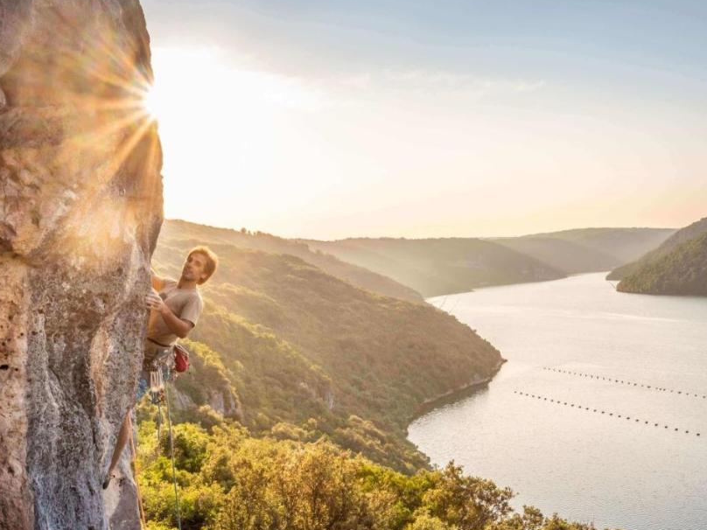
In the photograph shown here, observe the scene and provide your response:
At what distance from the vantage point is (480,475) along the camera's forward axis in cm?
4946

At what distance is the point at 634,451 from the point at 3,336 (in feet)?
182

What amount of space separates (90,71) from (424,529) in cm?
2022

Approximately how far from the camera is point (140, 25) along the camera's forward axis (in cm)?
764

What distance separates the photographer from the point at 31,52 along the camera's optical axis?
5624 mm

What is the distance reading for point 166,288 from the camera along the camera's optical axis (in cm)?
930

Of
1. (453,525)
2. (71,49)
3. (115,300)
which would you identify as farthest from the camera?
(453,525)

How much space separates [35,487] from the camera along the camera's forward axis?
6157mm

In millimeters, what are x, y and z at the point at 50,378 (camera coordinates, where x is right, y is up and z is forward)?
(-3091, -1158, 6526)

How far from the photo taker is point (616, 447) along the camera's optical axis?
52331mm

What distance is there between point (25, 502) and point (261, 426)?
42.5 meters

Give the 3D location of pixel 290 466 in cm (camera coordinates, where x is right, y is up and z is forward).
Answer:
(-178, -582, 1791)

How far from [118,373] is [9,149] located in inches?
128

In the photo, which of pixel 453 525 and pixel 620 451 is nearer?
pixel 453 525

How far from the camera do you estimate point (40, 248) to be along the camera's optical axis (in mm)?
6049

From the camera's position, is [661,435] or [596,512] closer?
[596,512]

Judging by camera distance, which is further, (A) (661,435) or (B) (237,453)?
(A) (661,435)

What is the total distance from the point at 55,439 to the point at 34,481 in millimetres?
498

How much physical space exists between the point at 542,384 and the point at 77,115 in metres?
74.2

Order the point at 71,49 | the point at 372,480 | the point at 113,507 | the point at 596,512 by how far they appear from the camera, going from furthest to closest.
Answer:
the point at 596,512 → the point at 372,480 → the point at 113,507 → the point at 71,49

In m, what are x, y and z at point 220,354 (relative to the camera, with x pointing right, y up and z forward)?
(-11.52, -7.82, 54.41)

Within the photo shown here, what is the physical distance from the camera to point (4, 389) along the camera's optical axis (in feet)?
19.3

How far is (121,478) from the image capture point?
31.7ft
